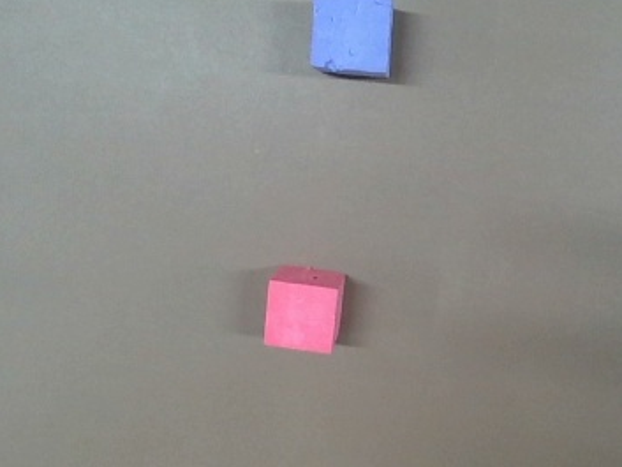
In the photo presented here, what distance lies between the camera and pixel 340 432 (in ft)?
2.162

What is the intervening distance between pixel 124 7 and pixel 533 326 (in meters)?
0.462

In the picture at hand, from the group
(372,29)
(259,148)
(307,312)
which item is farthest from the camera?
(259,148)

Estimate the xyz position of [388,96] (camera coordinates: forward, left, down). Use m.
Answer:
(0.605, -0.069, -0.120)

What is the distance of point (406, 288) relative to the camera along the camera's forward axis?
0.628 metres

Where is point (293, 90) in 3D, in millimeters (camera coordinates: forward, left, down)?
(617, 14, -125)

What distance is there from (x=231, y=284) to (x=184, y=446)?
17.5cm

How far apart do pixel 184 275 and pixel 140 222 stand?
0.062m

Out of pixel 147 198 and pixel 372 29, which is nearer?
pixel 372 29

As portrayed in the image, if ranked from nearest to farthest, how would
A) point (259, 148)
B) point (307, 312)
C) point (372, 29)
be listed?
point (372, 29), point (307, 312), point (259, 148)

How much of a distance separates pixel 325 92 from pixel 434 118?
9.9 centimetres

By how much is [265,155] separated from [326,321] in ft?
0.527

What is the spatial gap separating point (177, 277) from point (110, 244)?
69 millimetres

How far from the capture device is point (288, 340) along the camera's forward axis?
0.591m

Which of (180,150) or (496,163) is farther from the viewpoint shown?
(180,150)

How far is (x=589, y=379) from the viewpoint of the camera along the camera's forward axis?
2.018ft

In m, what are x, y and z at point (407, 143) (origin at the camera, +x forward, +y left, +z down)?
(0.608, -0.087, -0.079)

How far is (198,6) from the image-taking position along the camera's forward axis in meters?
0.617

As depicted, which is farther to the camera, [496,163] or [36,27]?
[36,27]

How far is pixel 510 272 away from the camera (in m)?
0.611

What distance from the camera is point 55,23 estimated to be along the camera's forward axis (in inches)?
25.10

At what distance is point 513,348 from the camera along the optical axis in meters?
0.621

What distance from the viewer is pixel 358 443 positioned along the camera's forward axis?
0.658 m
